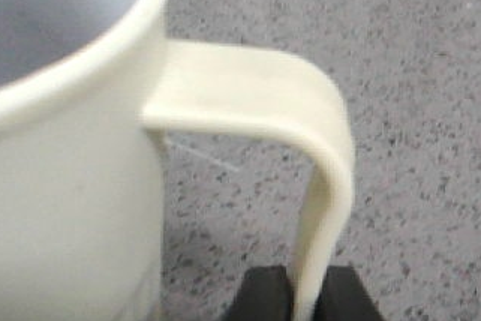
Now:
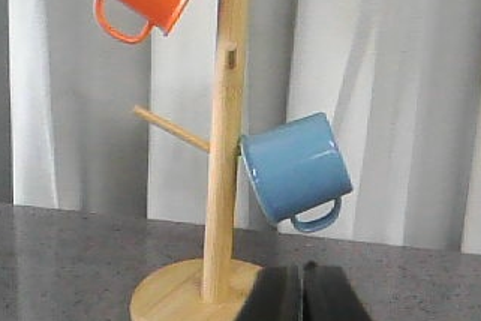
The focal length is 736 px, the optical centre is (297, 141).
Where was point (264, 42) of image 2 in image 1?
out of view
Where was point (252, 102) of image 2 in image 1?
out of view
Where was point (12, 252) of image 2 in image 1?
out of view
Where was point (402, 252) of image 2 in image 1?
out of view
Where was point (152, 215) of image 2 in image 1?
out of view
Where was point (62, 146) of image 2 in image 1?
out of view
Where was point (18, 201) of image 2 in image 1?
out of view
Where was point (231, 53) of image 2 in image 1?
out of view
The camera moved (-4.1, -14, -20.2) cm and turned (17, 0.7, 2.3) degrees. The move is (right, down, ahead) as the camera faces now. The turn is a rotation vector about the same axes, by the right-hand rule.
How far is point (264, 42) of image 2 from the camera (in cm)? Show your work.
In image 1: out of view, so can't triangulate
Depth by eye ≈ 69.8 cm
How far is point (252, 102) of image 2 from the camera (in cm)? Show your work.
In image 1: out of view, so can't triangulate
Depth by eye ≈ 72.0 cm
